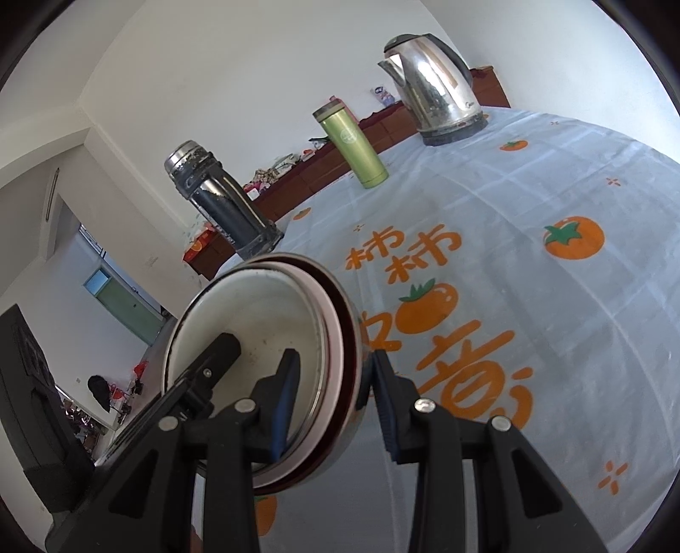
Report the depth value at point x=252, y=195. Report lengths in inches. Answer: approximately 91 in
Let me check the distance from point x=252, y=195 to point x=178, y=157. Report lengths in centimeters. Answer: approximately 201 cm
